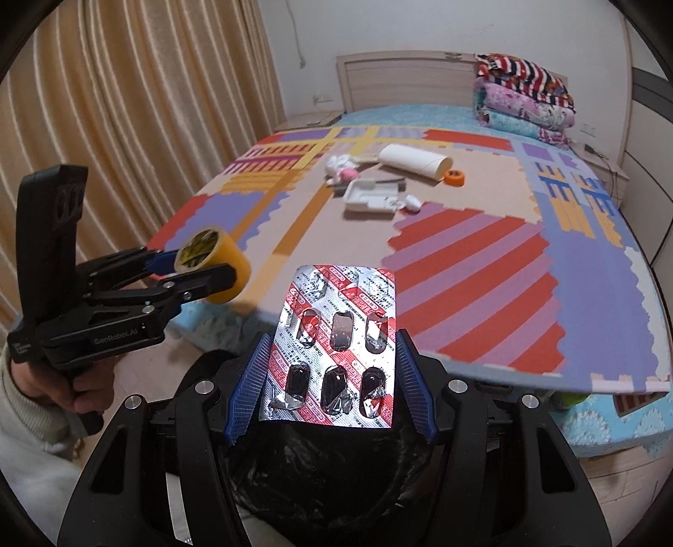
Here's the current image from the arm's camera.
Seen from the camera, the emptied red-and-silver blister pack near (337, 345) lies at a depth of 11.5 cm.
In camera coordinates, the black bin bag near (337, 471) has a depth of 31.7 cm.
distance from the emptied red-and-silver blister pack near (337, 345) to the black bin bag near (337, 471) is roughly 34.0 cm
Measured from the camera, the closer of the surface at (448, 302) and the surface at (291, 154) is the surface at (448, 302).
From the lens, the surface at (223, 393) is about 7.3 cm away.
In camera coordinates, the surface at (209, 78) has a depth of 119.7 cm.
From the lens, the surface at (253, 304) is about 24.3 cm away.
